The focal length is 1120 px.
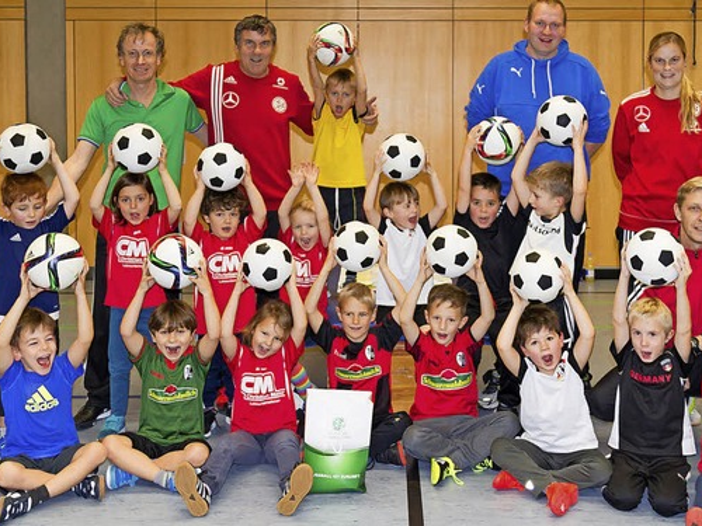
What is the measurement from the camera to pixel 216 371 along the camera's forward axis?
259 inches

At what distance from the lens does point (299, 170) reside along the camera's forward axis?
6471 millimetres

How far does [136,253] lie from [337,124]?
70.5 inches

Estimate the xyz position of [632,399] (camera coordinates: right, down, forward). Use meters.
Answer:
(1.34, 0.65, 5.28)

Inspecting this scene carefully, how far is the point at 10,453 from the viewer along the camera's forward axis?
5209 mm

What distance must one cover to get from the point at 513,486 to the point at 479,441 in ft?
1.10

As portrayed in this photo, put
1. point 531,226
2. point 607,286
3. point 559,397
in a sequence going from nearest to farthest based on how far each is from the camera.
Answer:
point 559,397, point 531,226, point 607,286

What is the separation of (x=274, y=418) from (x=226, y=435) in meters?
0.26

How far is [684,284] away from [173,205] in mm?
2810

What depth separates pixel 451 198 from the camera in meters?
12.9

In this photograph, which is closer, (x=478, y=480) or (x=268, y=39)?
(x=478, y=480)

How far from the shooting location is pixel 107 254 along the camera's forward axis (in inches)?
252

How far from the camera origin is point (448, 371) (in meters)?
5.83

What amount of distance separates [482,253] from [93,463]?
2648 millimetres

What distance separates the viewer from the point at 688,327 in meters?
5.27

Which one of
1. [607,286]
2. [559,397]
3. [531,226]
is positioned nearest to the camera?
[559,397]

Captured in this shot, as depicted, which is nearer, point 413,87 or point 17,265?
point 17,265

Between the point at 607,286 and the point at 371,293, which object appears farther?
the point at 607,286

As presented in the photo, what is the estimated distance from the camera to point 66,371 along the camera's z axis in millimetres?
5330

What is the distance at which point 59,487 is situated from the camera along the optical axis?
16.6ft

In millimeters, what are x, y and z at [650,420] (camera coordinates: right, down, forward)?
(1417, 744, 5232)

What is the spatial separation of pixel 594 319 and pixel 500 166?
140 inches

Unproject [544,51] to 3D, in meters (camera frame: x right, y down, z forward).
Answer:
(1.17, -1.29, 6.75)
